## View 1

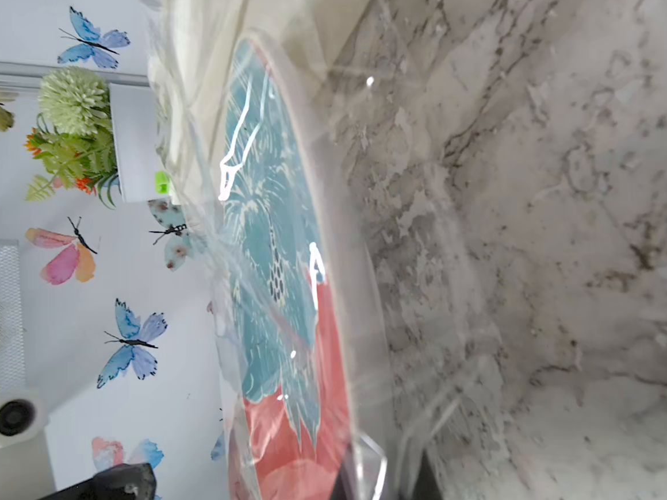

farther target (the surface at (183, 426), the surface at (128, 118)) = surface at (183, 426)
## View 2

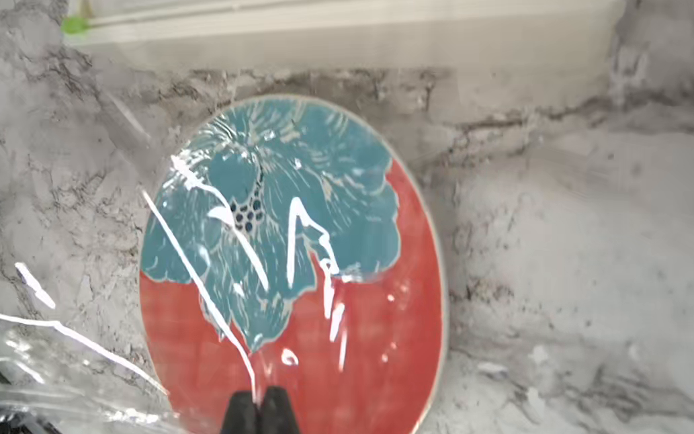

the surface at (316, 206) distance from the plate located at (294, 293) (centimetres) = 4.9
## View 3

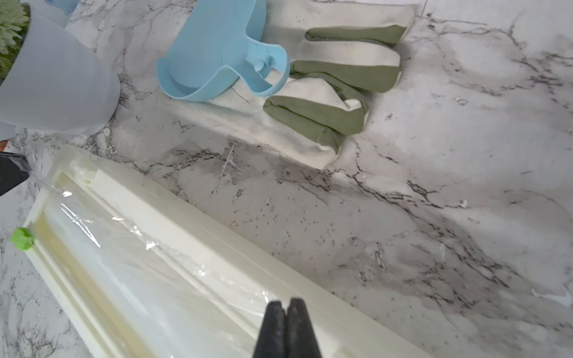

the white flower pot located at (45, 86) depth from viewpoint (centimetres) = 29.8
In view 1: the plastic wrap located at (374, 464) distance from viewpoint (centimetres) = 7.7
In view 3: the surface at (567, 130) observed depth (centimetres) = 16.7
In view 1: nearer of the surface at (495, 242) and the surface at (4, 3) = surface at (495, 242)
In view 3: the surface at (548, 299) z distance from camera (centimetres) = 15.8
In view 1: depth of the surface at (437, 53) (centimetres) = 14.0
